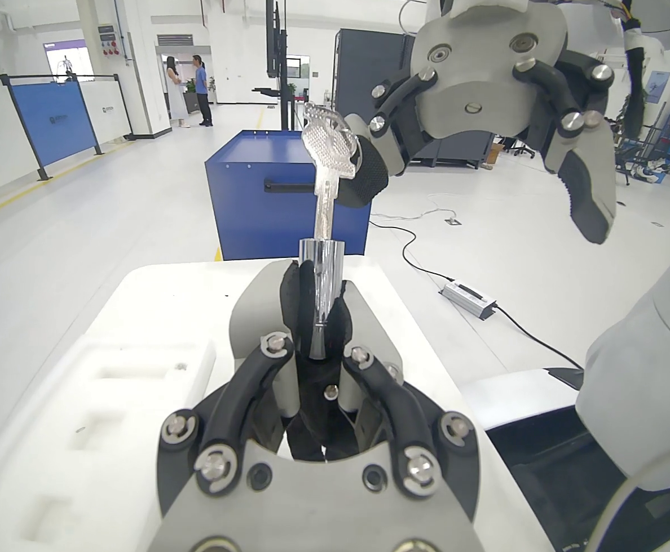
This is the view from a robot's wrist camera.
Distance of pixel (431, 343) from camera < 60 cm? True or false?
False.
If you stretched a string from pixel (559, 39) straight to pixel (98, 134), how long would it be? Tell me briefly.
The segment joining pixel (559, 39) and pixel (98, 134) has a length of 594 cm.
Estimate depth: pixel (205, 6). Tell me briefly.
Pixel (205, 6) sits 519 cm from the camera.
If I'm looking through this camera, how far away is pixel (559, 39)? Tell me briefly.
The z-distance from the camera to pixel (559, 39) is 12 cm.
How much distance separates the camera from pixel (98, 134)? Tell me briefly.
Relative to the camera, pixel (98, 134) sits at a depth of 402 cm.
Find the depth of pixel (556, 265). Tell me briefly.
Pixel (556, 265) has a depth from the camera of 210 cm.
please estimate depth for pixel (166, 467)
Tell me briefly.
The camera sees pixel (166, 467) at a depth of 6 cm.
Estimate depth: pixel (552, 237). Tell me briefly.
From the viewpoint of this photo, pixel (552, 237) is 251 cm away.
